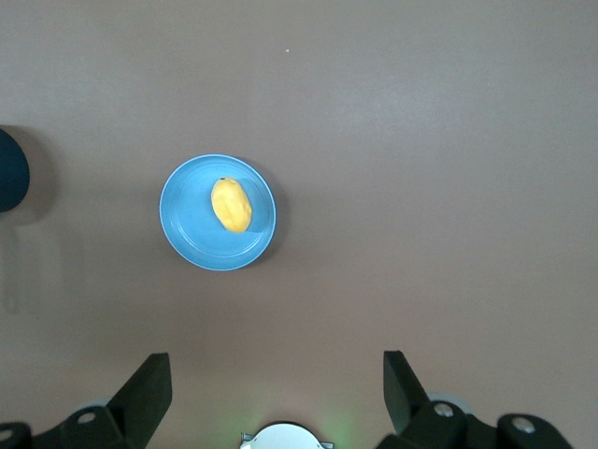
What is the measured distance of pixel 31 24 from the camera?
1.905 ft

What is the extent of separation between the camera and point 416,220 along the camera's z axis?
0.601 metres

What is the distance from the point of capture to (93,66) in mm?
587

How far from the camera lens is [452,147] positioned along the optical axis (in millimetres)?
572

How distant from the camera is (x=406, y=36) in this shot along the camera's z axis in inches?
21.37

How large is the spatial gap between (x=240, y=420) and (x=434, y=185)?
1.895 feet

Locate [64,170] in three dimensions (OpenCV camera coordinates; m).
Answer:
(-0.415, -0.097, 0.630)

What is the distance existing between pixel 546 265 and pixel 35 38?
0.923m

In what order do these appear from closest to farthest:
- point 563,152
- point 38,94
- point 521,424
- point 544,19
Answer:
1. point 521,424
2. point 544,19
3. point 563,152
4. point 38,94

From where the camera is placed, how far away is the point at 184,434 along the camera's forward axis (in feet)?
2.396

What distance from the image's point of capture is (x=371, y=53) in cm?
55.2

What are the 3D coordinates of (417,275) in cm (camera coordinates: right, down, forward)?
(20.0, 8.5, 62.1)

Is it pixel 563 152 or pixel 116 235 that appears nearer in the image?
pixel 563 152

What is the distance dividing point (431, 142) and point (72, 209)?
2.066 ft

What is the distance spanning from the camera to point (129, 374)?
70.9 centimetres

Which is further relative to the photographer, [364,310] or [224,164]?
[364,310]

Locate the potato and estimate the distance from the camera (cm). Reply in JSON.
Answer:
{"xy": [231, 205], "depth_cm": 55.1}

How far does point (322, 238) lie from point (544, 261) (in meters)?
0.372

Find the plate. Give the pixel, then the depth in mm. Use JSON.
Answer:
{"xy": [192, 229], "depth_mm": 629}
